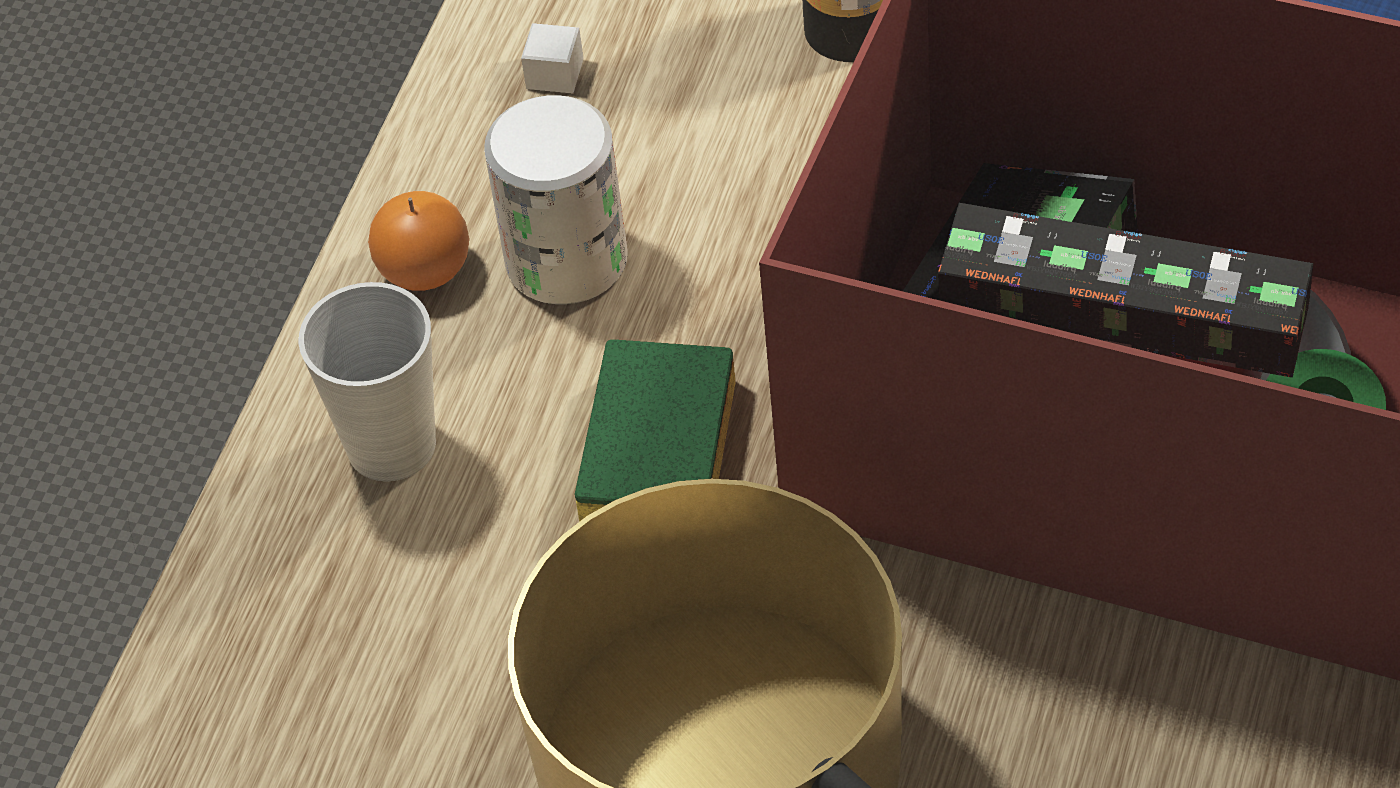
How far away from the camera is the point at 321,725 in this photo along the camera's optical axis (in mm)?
1765

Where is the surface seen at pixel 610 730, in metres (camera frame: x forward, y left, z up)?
(1.745, 0.048, -0.181)

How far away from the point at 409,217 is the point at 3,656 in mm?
1044

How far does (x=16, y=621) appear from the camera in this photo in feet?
9.27

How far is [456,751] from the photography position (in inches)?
68.83

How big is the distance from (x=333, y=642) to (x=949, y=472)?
0.35 m

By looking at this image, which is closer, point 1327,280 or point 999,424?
point 999,424

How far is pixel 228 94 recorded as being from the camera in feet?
10.49

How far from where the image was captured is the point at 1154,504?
169.0cm

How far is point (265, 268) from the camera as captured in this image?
3055 mm

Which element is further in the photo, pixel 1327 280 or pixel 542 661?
pixel 1327 280

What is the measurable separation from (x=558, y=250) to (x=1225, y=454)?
17.53 inches

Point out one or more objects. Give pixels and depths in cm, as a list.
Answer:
- can (557, 199): 185.6 cm
- cube (552, 58): 201.8 cm

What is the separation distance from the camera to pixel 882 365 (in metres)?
1.68

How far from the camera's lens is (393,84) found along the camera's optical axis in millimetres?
3190

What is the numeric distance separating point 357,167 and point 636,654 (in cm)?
143.0

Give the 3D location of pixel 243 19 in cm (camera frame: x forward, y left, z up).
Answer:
(326.0, 45.8, 37.6)
